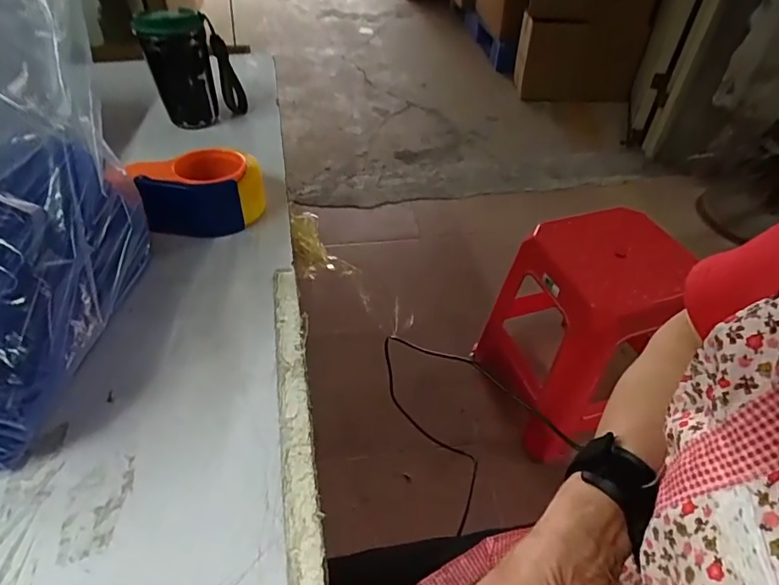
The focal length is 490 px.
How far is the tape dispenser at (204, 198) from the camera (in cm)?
53.9
